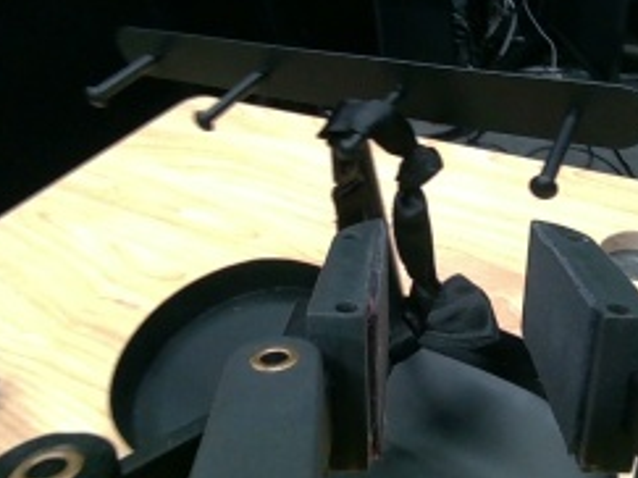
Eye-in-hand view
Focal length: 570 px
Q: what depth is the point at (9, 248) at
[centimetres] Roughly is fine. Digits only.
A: 56
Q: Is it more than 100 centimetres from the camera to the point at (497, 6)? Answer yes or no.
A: yes
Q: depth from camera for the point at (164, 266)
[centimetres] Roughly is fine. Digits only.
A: 48
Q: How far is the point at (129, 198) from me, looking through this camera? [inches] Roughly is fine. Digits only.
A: 23
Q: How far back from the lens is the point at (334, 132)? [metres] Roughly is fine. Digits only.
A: 0.20
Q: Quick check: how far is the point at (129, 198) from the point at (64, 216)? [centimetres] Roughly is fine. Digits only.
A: 6
